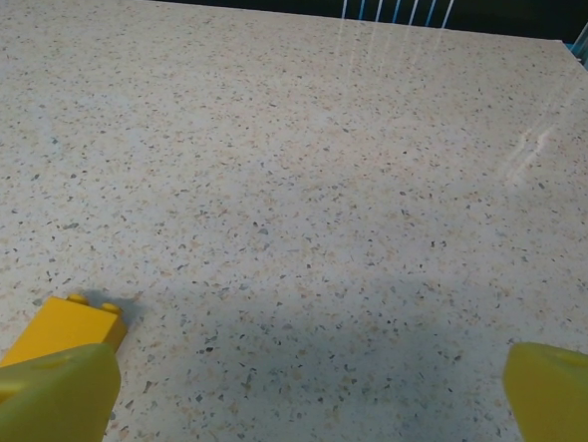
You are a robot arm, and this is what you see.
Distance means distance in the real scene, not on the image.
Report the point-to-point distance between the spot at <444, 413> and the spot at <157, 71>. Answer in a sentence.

The real-world distance between the spot at <444, 413> and the spot at <157, 71> is approximately 11.8 inches.

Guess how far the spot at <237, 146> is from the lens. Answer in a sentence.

The z-distance from the camera to the spot at <237, 146> is 10.1 inches.

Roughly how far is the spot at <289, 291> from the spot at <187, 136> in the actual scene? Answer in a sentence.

From the spot at <289, 291> to the spot at <187, 136> it is 5.2 inches.

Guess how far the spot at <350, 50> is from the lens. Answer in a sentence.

The spot at <350, 50> has a depth from the camera of 13.8 inches.

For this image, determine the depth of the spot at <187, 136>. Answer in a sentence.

Along the camera's viewing axis, the spot at <187, 136> is 10.3 inches out.

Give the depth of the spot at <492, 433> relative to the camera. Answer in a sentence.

The distance between the lens and the spot at <492, 433> is 6.2 inches.

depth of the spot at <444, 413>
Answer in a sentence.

The camera sees the spot at <444, 413> at a depth of 6.3 inches.

